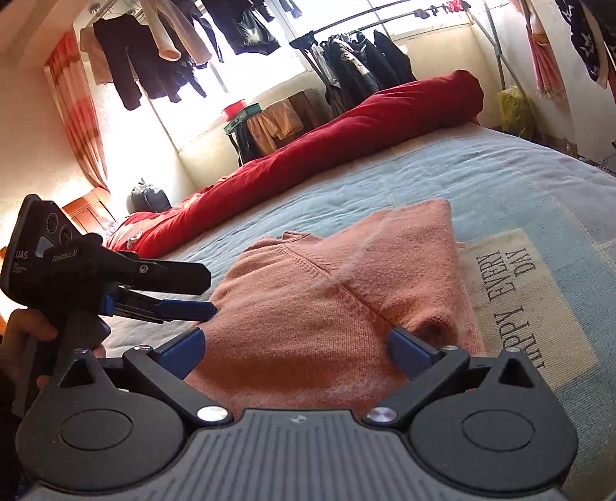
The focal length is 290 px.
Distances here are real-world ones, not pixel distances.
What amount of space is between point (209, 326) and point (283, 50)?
260.8 cm

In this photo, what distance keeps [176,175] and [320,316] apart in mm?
2847

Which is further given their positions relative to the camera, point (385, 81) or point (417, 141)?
point (385, 81)

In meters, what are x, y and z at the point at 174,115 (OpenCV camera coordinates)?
(-1.275, -1.536, 2.458)

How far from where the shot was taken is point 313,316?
0.171 m

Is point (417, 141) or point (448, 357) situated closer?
point (448, 357)

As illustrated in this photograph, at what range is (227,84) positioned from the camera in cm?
222.5

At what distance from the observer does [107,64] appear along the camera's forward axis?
1.294 m

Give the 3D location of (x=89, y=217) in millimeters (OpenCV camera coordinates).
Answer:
(-1341, -304, 1468)

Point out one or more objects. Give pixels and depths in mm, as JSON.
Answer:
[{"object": "red duvet", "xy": [346, 134], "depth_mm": 715}, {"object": "sweater", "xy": [327, 308], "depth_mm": 173}]

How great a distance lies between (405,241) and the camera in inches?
7.64

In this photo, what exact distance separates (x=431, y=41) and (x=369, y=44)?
0.736 metres

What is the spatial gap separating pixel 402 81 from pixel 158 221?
178.6cm

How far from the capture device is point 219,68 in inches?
83.98

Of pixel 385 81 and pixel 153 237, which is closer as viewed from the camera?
pixel 153 237

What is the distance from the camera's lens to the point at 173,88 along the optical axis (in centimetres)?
177.6

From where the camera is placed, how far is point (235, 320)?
0.206m

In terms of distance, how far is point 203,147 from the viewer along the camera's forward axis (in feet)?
8.447
